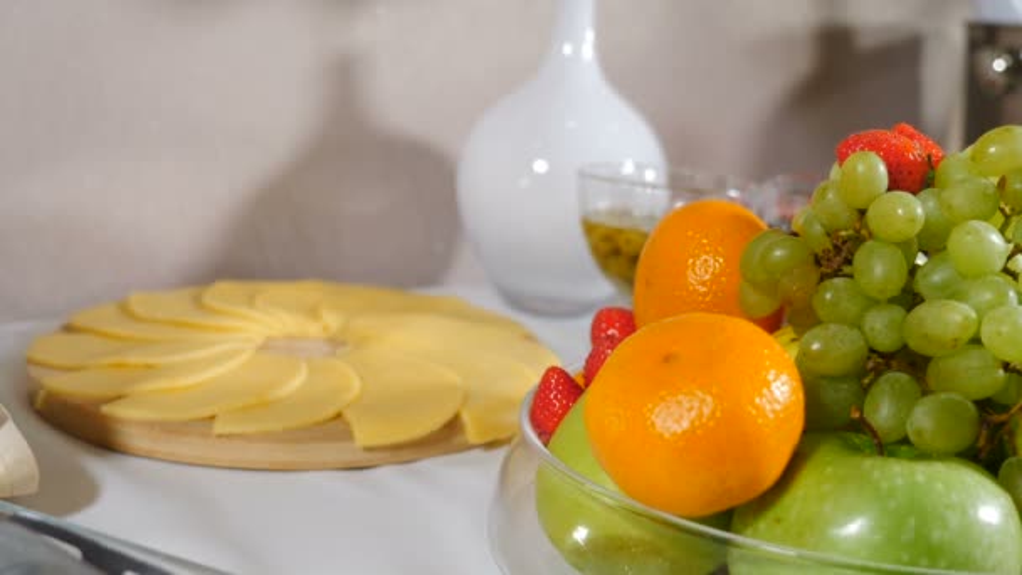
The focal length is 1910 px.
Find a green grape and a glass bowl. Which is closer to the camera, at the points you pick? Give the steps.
Green grape: pixel (967, 372), depth ≈ 69.0 cm
Glass bowl: pixel (639, 207), depth ≈ 113.4 cm
Depths: 69.0 < 113.4
Closer: green grape
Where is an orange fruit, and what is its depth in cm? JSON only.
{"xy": [696, 414], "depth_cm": 67.8}
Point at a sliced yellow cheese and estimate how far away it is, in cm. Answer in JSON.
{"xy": [121, 350], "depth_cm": 99.8}
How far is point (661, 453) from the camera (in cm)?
67.9
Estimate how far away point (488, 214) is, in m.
1.179
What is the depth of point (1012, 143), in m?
0.725
